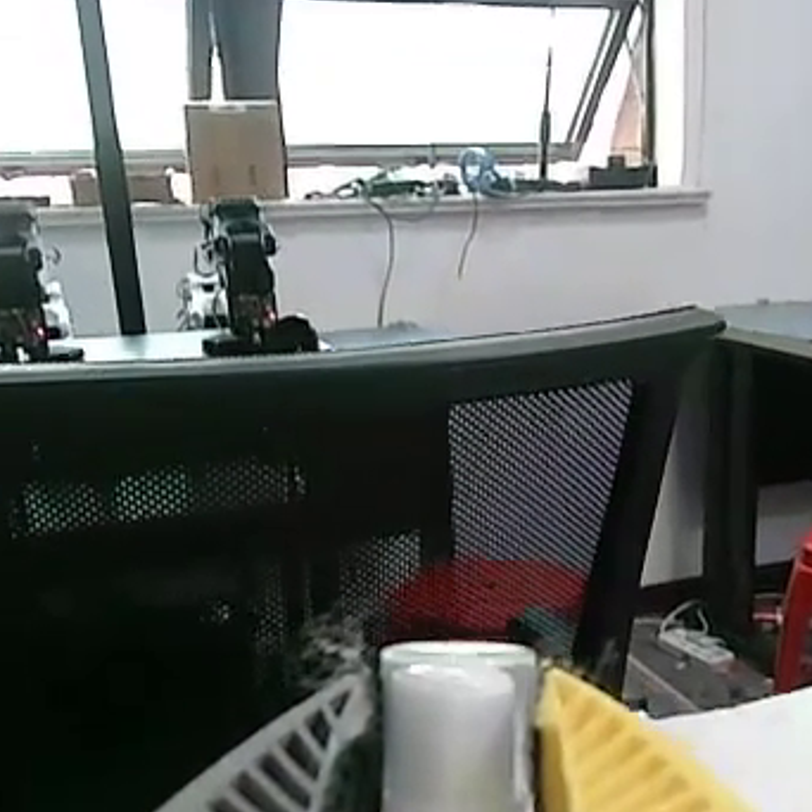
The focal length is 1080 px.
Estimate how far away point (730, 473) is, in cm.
205.6
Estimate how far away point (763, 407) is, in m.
2.042
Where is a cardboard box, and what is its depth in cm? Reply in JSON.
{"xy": [236, 146], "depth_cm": 176.1}
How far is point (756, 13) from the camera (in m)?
2.072
